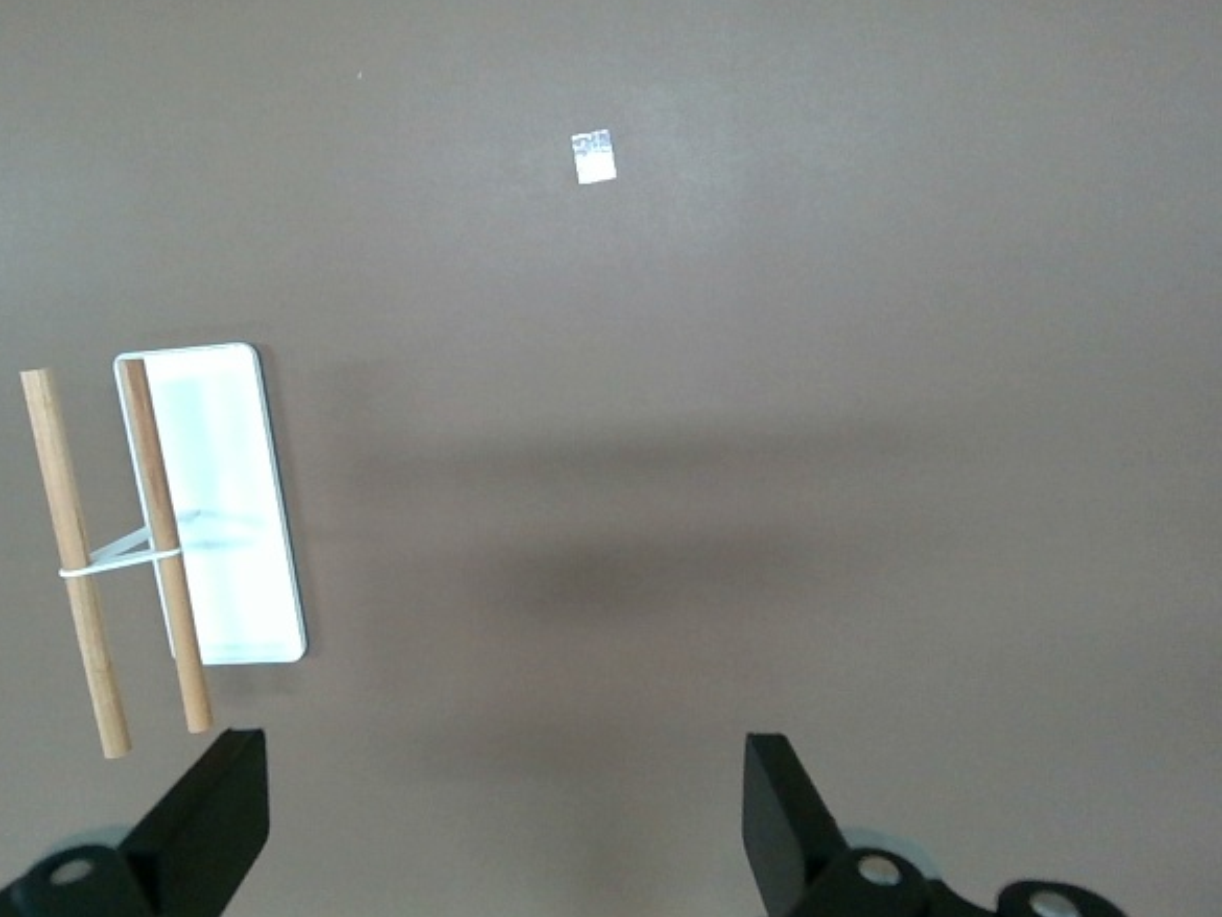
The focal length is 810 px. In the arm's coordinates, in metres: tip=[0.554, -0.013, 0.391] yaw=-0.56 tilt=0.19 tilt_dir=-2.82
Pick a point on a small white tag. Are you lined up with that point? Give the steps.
Small white tag: pixel (594, 155)
Spot straight below the gripper: (615, 399)
Offset right in the picture ≈ -0.013 m
Offset up in the picture ≈ 0.158 m
Picture right, in the arm's axes = (cos(yaw), sin(yaw)) = (cos(-0.56), sin(-0.56)) = (0.847, -0.531)
Picture up, in the arm's axes = (-sin(yaw), cos(yaw)) = (0.531, 0.847)
Move = offset right · picture right + offset up · picture up = -0.013 · (0.847, -0.531) + 0.158 · (0.531, 0.847) = (0.073, 0.141) m
Target = tip + move = (0.554, -0.013) + (0.073, 0.141) = (0.627, 0.128) m
Distance to move = √(0.073² + 0.141²) = 0.159 m
Lined up (within 0.02 m)? 0.159 ≥ 0.02, so no
